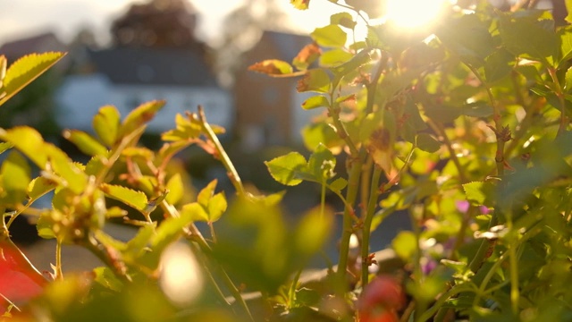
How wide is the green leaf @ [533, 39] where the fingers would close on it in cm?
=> 3.4
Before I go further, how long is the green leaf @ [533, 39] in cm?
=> 6.0
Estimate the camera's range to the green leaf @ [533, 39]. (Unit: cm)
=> 84.4
